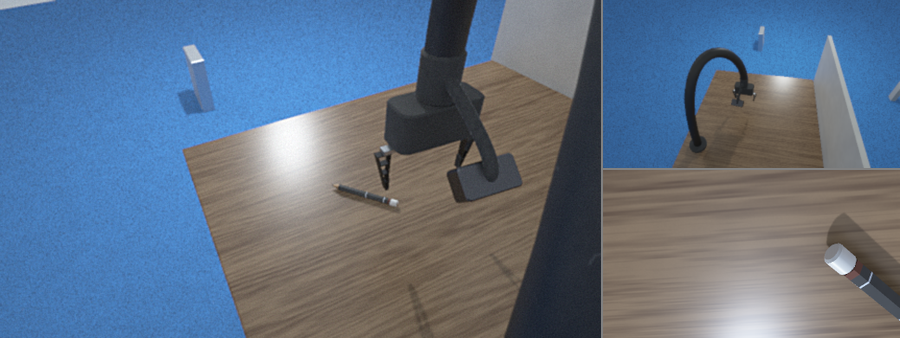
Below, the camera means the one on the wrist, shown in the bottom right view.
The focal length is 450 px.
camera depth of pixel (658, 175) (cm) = 16.1
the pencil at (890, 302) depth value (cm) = 18.1
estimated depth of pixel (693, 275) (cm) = 19.2
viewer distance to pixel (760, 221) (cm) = 17.0
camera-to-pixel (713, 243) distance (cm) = 17.9
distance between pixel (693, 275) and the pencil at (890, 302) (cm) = 8.4
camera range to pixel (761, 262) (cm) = 18.4
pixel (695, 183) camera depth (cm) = 16.2
